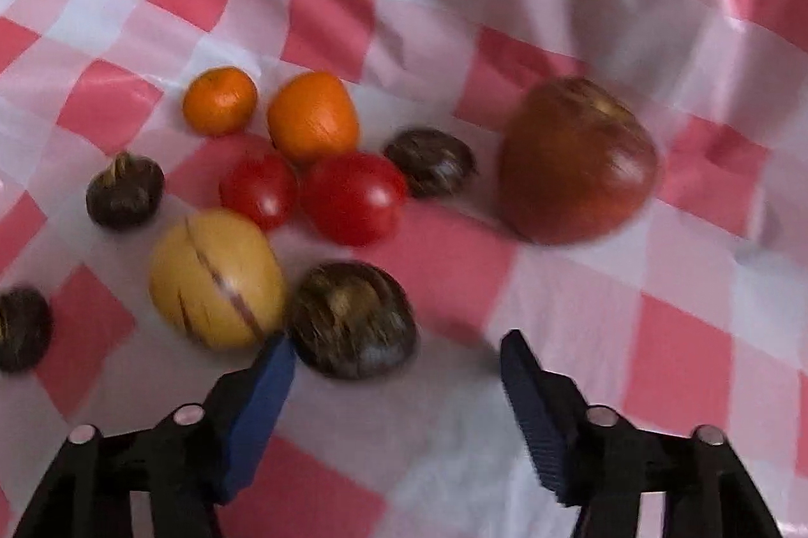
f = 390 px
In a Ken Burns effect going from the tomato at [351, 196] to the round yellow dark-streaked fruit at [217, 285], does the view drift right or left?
left
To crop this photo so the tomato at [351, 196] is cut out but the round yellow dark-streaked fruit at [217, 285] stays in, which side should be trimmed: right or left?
right
